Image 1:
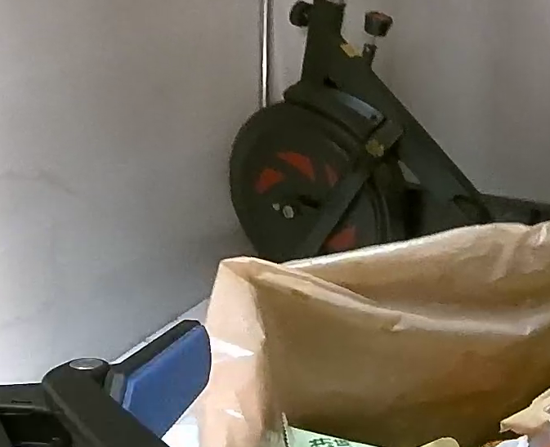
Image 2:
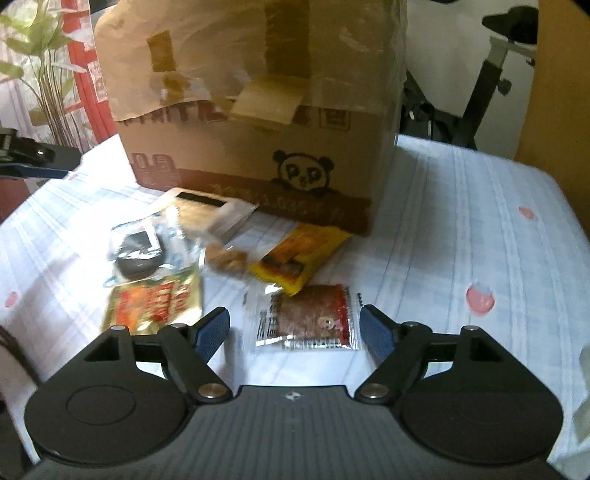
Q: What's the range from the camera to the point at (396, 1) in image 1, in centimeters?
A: 129.8
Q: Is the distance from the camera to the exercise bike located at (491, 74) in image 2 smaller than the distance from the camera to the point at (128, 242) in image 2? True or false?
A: False.
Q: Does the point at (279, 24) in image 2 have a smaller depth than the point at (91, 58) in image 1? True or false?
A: True.
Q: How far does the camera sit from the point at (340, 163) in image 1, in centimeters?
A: 118.9
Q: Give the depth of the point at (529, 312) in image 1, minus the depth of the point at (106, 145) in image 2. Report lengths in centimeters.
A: -15.9
